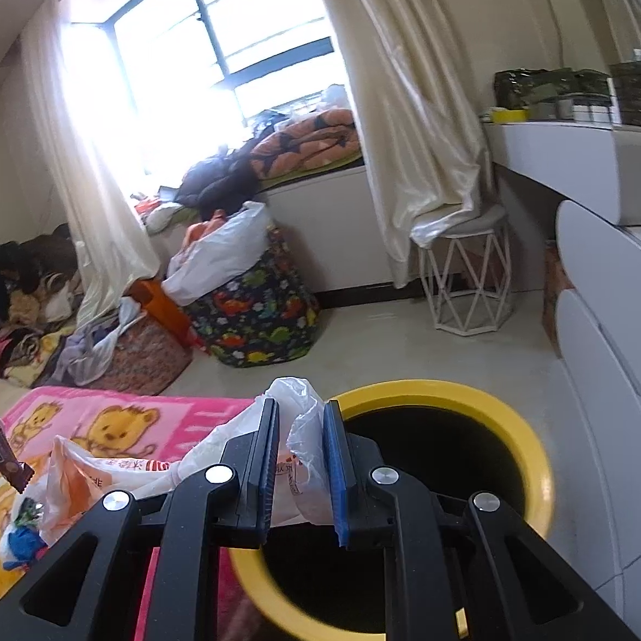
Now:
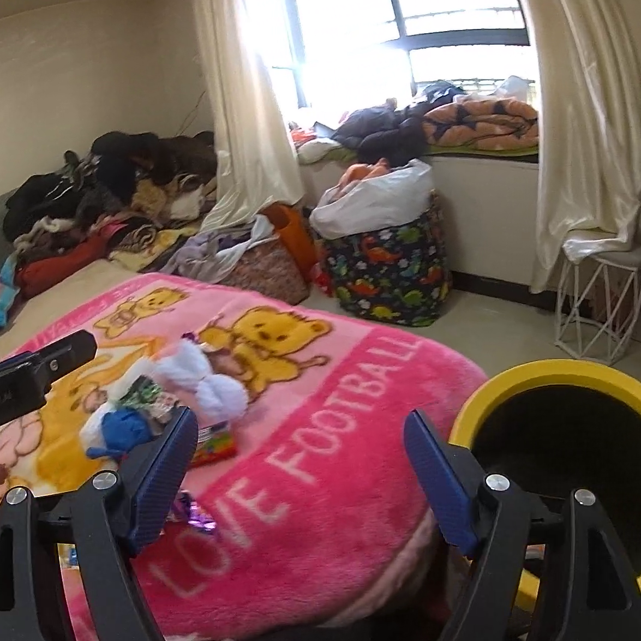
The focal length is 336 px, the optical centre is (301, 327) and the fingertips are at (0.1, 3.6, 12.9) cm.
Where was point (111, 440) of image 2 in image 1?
[17, 553]
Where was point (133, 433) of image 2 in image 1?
[29, 545]
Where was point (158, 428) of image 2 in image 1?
[47, 536]
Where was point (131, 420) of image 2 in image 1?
[26, 535]
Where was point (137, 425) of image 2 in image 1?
[30, 538]
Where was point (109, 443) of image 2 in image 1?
[18, 556]
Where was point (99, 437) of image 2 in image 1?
[9, 553]
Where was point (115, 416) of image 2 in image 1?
[15, 534]
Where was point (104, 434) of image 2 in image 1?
[12, 550]
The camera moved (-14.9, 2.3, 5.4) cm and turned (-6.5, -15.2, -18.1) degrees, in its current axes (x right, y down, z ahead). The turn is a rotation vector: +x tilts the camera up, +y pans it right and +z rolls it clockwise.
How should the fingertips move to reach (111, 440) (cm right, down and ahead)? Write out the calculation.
Same point in image 1: (17, 553)
Lens distortion: too large to triangulate
Depth ≈ 28.1 cm
Right of the camera ≈ -19.0 cm
Down from the camera ≈ 11.3 cm
From the fingertips = (right, down, depth) − fingertips = (-19.0, 11.3, 28.1) − (0.1, 3.6, 12.9) = (-19.1, 7.7, 15.2) cm
If I closed now, would that point be between the fingertips? no
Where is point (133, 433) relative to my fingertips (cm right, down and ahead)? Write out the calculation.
Same point in image 1: (29, 545)
Lens distortion: too large to triangulate
Depth ≈ 29.1 cm
Right of the camera ≈ -16.7 cm
Down from the camera ≈ 10.6 cm
From the fingertips = (right, down, depth) − fingertips = (-16.7, 10.6, 29.1) − (0.1, 3.6, 12.9) = (-16.8, 7.0, 16.2) cm
If I closed now, would that point be between the fingertips? no
